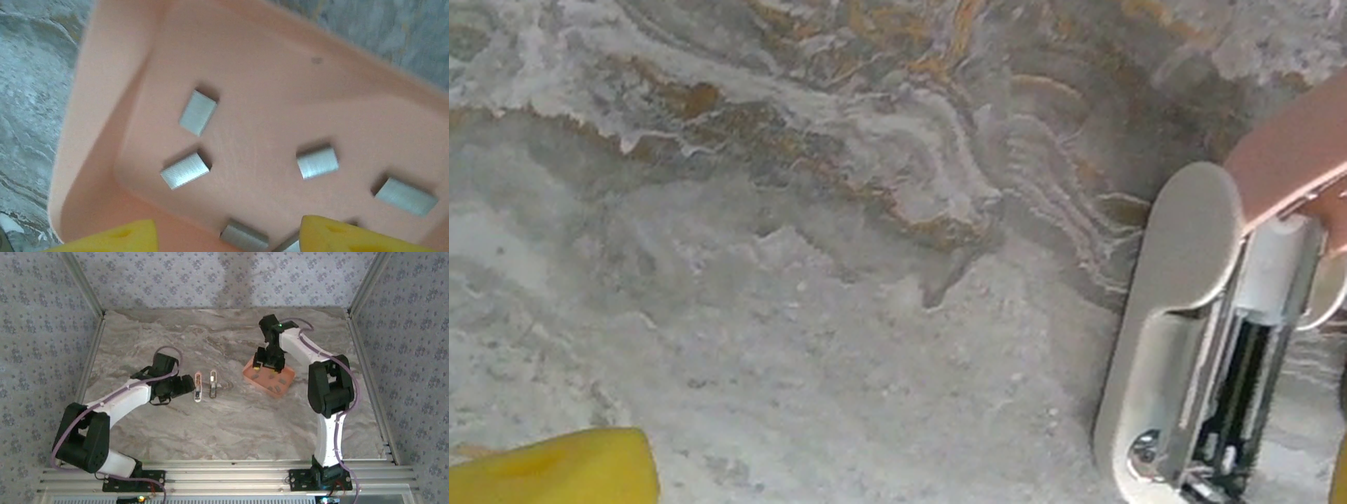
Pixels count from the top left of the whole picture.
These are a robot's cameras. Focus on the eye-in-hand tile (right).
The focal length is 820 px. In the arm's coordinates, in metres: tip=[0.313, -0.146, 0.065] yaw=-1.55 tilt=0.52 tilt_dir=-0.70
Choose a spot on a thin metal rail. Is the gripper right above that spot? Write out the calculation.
Thin metal rail: pixel (1238, 386)
Where the gripper would land: (889, 353)
Offset right in the picture ≈ 0.059 m
Offset up in the picture ≈ -0.007 m
Picture right, in the arm's axes = (cos(yaw), sin(yaw)) = (cos(-1.55), sin(-1.55)) = (0.021, -1.000)
Picture up, in the arm's axes = (-sin(yaw), cos(yaw)) = (1.000, 0.021)
Move = offset right × picture right + offset up × picture up = 0.059 × (0.021, -1.000) + (-0.007) × (1.000, 0.021) = (-0.006, -0.059) m
Goal = tip + move = (0.313, -0.146) + (-0.006, -0.059) = (0.307, -0.205) m
Length of the move = √((-0.006)² + (-0.059)²) = 0.059 m
Lined up (within 0.02 m)? 0.059 ≥ 0.02, so no
